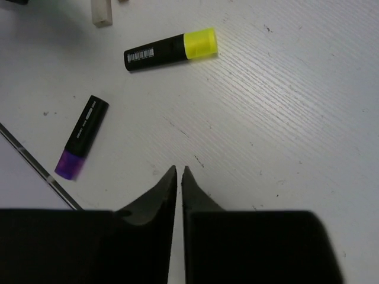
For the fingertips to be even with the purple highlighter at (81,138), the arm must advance 10 cm.
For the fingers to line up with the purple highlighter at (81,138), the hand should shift 12 cm left.
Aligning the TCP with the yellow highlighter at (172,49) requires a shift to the left.
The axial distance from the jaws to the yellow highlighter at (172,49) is 15 cm.
